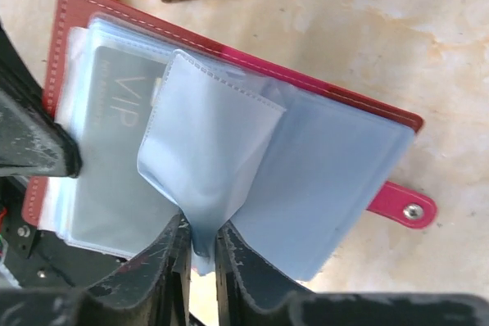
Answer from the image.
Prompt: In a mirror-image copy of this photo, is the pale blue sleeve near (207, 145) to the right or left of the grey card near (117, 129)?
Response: left

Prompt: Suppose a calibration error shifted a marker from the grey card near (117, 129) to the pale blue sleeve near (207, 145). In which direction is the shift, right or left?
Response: right

